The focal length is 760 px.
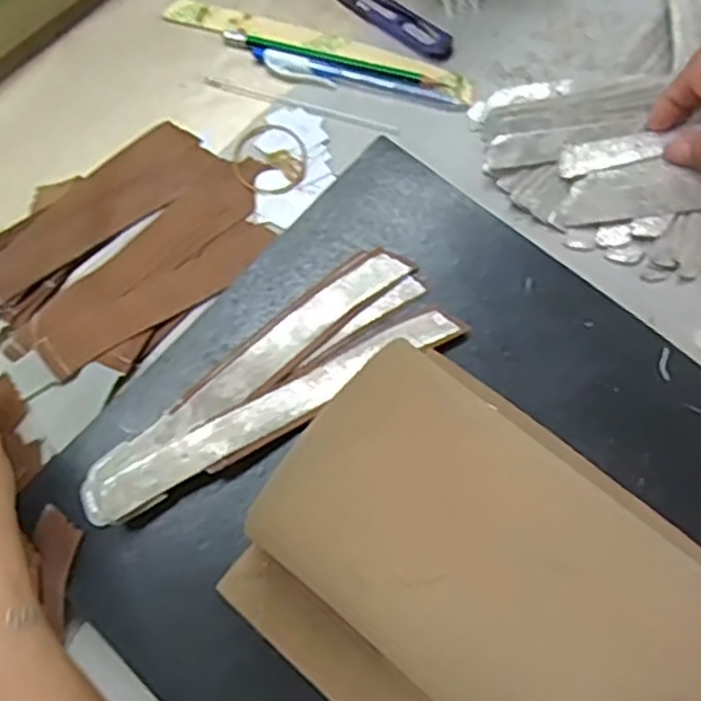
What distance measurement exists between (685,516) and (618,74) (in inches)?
10.38

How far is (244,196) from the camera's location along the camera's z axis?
45.4 centimetres

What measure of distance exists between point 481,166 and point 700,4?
0.166m

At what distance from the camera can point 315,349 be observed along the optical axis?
40.2 cm

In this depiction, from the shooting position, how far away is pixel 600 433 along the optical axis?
39.6cm

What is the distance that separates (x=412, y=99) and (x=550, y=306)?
158mm

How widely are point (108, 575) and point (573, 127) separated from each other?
0.353 meters

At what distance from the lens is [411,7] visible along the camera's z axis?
487mm

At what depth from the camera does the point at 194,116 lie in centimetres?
47.0

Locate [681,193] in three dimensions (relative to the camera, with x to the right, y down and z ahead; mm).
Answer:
(187, -89, 435)

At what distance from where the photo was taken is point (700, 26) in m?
0.457

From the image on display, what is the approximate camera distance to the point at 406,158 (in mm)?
442

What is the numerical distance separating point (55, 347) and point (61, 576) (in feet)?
0.402

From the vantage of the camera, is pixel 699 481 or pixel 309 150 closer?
pixel 699 481

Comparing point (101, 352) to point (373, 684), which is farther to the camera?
point (101, 352)

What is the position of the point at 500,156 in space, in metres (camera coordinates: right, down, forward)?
(0.088, -0.114, 0.448)

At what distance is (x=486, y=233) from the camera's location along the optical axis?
42.4 centimetres

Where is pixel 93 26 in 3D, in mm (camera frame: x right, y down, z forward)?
(-169, -213, 492)

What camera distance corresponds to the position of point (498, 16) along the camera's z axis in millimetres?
485

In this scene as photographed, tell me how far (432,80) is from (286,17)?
4.23 inches

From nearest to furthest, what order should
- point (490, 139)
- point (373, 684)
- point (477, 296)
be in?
point (373, 684), point (477, 296), point (490, 139)

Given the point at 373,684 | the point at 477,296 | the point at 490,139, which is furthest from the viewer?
the point at 490,139

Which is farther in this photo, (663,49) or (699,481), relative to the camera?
(663,49)
